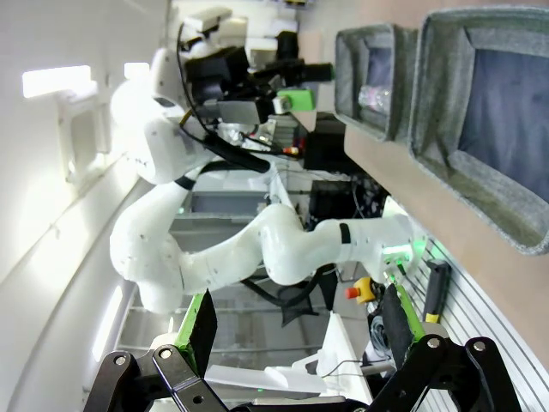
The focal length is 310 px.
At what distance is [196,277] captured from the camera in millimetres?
678

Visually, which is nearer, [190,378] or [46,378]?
[190,378]

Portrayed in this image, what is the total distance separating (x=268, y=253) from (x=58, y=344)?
2.20m

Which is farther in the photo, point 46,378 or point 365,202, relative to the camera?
point 365,202

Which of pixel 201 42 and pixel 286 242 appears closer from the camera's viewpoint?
pixel 201 42

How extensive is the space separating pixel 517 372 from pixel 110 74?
12.982ft

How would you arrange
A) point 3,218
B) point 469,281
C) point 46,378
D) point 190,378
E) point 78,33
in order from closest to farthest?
point 190,378
point 469,281
point 3,218
point 46,378
point 78,33

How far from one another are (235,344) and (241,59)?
316.8cm

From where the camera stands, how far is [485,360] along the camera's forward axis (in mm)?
81

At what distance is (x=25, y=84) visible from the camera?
1.52 metres

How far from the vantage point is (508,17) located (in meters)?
0.22

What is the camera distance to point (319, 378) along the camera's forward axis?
0.95m

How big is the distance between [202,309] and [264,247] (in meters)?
0.60

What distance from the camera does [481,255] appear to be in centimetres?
36.6

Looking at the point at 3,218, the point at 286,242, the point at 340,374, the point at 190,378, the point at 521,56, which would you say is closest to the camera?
the point at 190,378

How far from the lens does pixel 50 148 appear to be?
1959 millimetres

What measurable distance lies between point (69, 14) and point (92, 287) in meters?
2.58

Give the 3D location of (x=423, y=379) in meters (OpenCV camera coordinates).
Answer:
(0.047, 0.052, 0.082)

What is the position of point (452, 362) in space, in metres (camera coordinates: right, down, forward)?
(0.063, 0.053, 0.090)

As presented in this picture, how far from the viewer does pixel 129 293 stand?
339.1 cm

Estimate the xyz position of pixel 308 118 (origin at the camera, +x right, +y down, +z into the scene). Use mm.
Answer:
(205, -567, 1839)

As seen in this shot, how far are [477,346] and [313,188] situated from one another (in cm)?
281.6

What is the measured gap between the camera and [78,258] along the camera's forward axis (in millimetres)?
2374
